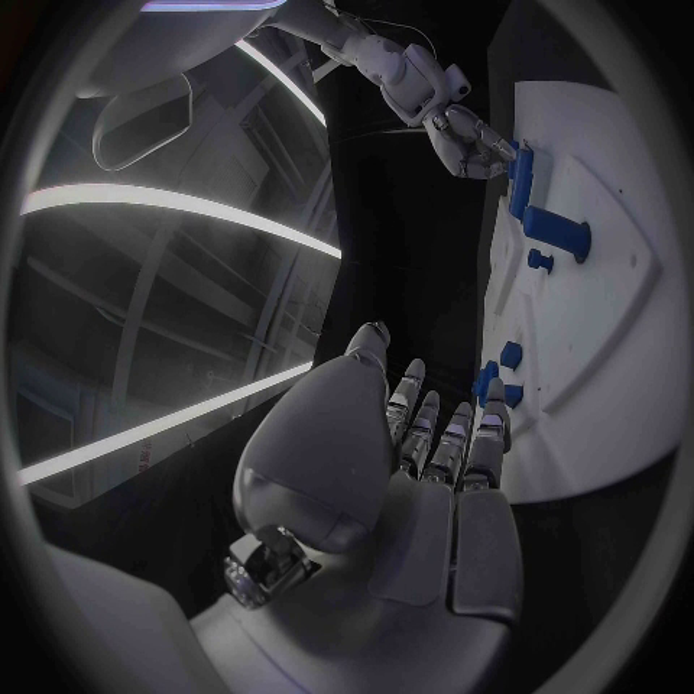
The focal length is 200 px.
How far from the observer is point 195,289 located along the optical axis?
5.975 ft

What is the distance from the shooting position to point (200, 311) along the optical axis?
191.6 cm
